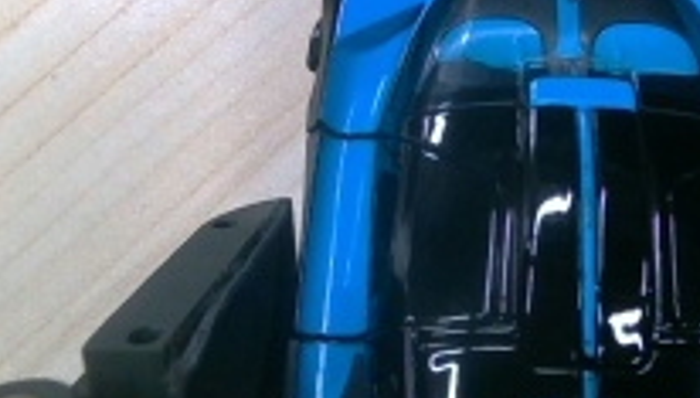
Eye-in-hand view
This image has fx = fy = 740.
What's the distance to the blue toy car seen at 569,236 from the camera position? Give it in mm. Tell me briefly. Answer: 66 mm, roughly.
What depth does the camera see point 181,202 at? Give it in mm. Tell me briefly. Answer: 119 mm or so.
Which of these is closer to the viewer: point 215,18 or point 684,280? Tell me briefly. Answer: Point 684,280 is the nearer one.
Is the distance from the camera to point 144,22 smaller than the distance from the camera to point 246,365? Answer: No.
